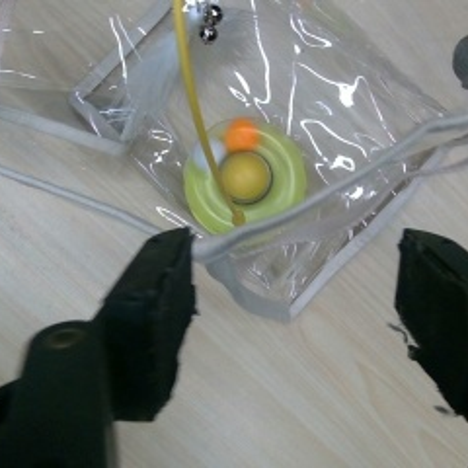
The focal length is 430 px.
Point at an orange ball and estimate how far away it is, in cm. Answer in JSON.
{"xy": [240, 139], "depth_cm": 29.4}
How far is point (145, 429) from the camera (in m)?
0.346
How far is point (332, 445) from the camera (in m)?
0.362
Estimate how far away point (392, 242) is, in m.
0.360
